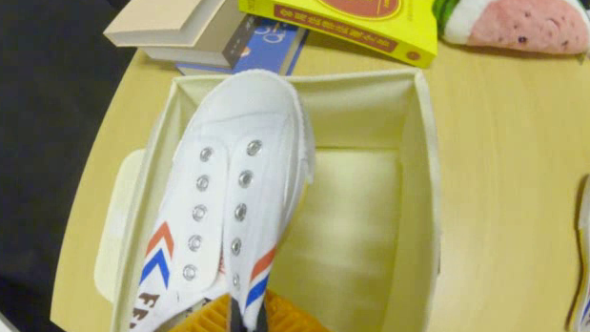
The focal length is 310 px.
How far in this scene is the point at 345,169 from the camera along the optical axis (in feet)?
1.090

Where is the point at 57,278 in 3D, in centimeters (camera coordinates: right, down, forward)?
(-34.9, 20.2, 32.9)

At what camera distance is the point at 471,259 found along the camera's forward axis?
27.4cm

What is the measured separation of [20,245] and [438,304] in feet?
3.275

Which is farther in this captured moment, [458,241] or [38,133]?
[38,133]

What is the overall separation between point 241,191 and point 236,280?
0.149 feet

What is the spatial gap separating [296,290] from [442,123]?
27.3 centimetres

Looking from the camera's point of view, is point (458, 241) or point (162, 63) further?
point (162, 63)

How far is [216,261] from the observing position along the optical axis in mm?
131

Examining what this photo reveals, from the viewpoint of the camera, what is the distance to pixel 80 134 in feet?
2.306

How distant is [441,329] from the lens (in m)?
0.249

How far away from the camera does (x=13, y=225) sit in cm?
56.4

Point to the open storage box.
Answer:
[414, 187]

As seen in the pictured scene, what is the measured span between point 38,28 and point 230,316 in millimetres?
841

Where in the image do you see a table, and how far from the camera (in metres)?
[514, 206], 0.285 metres

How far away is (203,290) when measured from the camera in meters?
0.127

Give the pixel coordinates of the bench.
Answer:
[514,140]

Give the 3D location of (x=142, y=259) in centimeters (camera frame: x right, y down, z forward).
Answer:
(-10.7, 7.8, 19.1)

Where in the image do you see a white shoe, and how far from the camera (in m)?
(219, 187), 0.144 m

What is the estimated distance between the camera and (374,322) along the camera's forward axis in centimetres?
26.0
